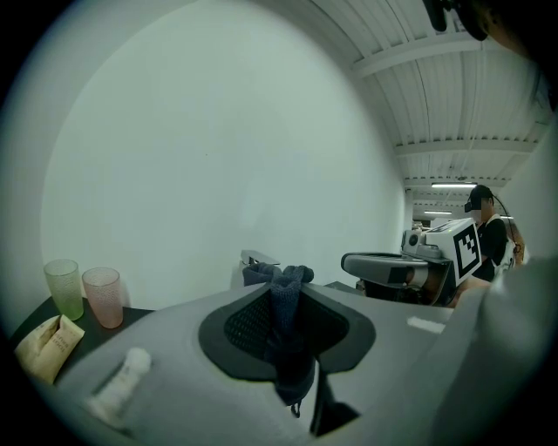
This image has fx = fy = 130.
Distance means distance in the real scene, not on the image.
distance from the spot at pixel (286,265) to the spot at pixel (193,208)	0.32 m
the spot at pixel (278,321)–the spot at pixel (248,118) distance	0.44 m
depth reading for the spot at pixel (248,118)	0.31 m
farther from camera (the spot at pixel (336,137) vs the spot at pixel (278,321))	the spot at pixel (336,137)
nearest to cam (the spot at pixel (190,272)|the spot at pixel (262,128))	the spot at pixel (190,272)
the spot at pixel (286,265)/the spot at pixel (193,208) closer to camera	the spot at pixel (193,208)
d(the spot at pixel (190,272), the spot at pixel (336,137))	0.80 m
